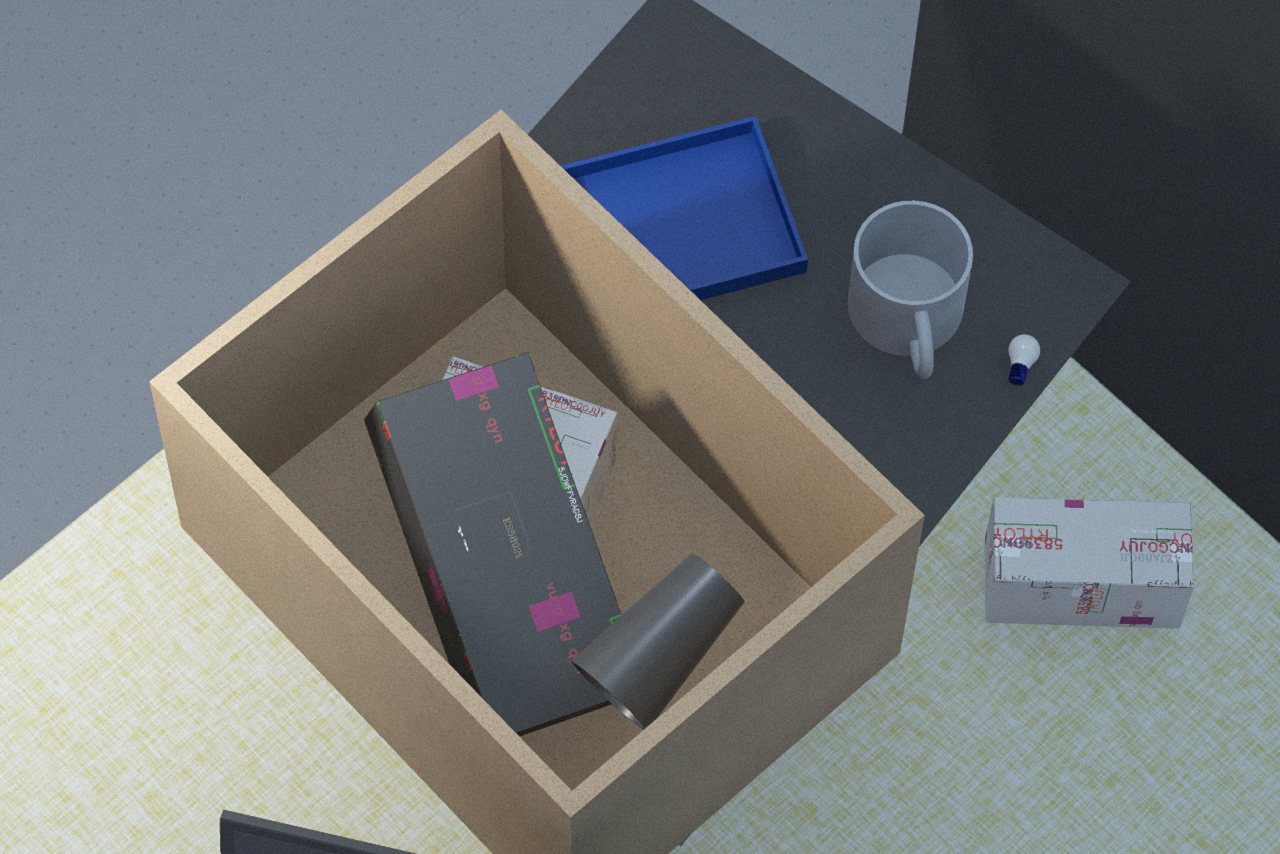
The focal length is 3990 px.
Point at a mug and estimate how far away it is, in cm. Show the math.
Pixel: (910, 280)
Endpoints: (895, 354), (922, 202)
Apparent size = √((922 − 895)² + (354 − 202)²) = 154 px
Physical size ≈ 10.8 cm
Distance from the camera = focal length × physical size ÷ apparent size = 3990 × 10.8 ÷ 154 = 279.8 cm
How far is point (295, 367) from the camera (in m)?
2.658
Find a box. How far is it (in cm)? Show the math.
Pixel: (1088, 562)
Endpoints: (985, 559), (1192, 566)
Apparent size = √((1192 − 985)² + (566 − 559)²) = 207 px
Physical size ≈ 13.7 cm
Distance from the camera = focal length × physical size ÷ apparent size = 3990 × 13.7 ÷ 207 = 264.1 cm
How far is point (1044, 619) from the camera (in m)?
2.706
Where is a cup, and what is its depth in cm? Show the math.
Pixel: (660, 640)
Endpoints: (605, 697), (724, 579)
Apparent size = √((724 − 605)² + (697 − 579)²) = 168 px
Physical size ≈ 10.8 cm
Distance from the camera = focal length × physical size ÷ apparent size = 3990 × 10.8 ÷ 168 = 256.5 cm
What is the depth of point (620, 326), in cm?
268.5
